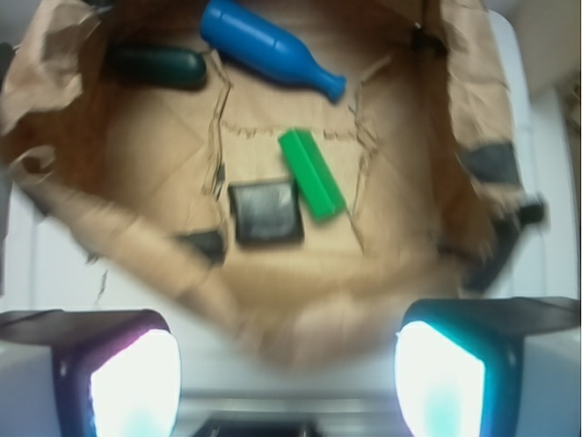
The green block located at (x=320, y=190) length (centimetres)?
About 6.3 cm.
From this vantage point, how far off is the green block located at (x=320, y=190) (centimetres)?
Maybe 19.5 cm.
